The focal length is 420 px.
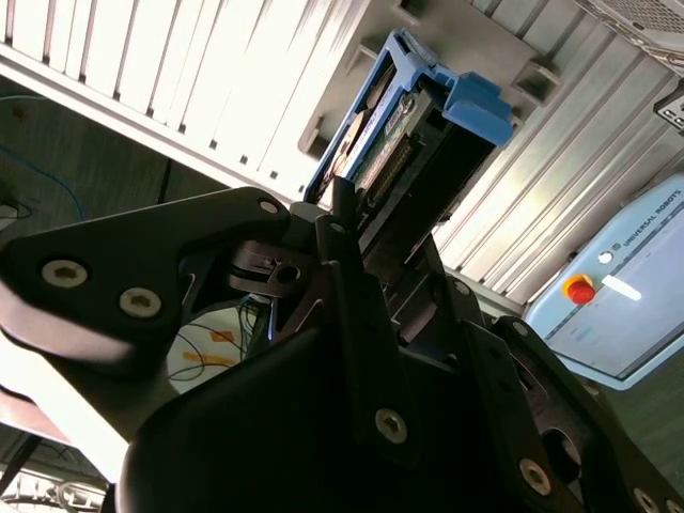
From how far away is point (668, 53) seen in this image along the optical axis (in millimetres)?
374

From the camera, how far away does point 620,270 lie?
522 mm

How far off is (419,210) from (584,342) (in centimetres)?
57.1

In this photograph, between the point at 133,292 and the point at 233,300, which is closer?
the point at 133,292

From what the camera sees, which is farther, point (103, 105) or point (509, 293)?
point (509, 293)

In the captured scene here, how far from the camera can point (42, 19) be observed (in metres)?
0.445

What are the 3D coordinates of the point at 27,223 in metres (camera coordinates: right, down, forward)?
(-1.206, -0.117, 1.610)

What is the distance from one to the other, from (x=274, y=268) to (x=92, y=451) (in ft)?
0.202

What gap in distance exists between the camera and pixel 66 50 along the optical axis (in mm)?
462

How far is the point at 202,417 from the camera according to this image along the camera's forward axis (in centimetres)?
6.1

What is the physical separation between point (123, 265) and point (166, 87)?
0.470 m

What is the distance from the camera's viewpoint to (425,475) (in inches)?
2.66

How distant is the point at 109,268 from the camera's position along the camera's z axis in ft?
0.250

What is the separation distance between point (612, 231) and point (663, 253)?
7.9 cm

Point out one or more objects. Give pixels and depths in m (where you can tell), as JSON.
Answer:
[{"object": "pale blue pendant", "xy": [610, 289], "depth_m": 0.538}, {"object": "disk", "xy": [400, 129]}]

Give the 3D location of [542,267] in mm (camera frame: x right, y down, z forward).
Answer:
(273, 18, 572)

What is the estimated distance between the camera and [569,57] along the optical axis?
16.94 inches

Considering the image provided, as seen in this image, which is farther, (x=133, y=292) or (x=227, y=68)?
(x=227, y=68)
